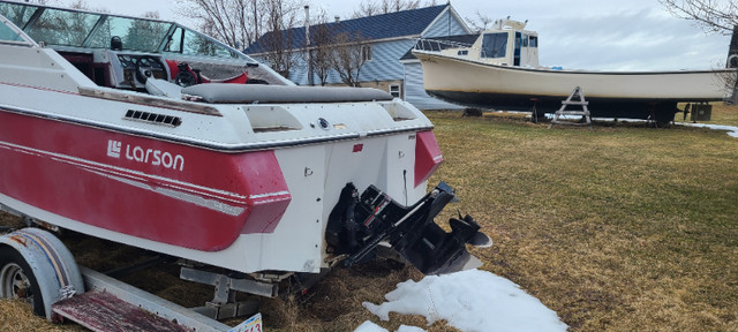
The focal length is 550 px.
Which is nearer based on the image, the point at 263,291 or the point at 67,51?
the point at 263,291

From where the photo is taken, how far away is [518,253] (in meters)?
4.83

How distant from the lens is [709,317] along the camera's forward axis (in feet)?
11.8

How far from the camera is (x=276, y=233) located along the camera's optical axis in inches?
111

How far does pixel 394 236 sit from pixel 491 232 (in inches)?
89.5

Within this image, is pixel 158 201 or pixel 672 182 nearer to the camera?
pixel 158 201

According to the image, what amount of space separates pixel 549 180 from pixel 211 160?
20.4 ft

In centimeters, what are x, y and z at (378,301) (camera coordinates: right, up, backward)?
(7, -93, -375)

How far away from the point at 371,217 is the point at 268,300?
105 cm

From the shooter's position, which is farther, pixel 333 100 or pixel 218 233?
pixel 333 100

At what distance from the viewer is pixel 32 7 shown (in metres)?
4.05

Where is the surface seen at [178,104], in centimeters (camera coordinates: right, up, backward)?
(-96, 31, -276)

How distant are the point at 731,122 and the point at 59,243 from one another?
2019 cm

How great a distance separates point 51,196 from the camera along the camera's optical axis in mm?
3314

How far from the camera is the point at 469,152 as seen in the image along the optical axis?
1009 centimetres

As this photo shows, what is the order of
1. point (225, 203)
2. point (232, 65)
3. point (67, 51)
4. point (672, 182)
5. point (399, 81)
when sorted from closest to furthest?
point (225, 203) < point (67, 51) < point (232, 65) < point (672, 182) < point (399, 81)

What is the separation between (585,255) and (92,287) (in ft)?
12.6

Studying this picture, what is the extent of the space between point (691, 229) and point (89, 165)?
17.9 feet

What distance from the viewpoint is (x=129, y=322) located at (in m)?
2.93

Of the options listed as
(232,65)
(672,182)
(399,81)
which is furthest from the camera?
(399,81)

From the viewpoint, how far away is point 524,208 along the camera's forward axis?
6.32 meters

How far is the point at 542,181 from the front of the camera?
7750mm

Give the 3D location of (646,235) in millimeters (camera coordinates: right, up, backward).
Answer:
(2709, -681, -5352)
